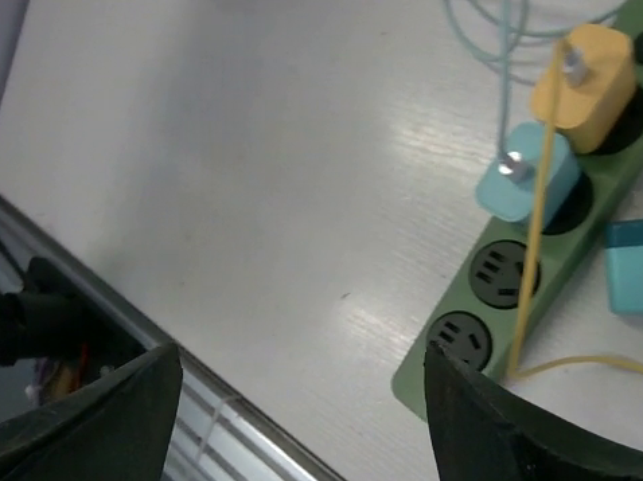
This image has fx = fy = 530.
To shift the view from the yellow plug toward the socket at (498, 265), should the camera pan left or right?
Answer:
left
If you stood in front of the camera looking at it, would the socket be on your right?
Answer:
no
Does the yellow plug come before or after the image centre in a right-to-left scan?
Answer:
before
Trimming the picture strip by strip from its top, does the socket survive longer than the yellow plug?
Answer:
yes
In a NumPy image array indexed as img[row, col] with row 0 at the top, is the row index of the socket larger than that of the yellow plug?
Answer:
yes
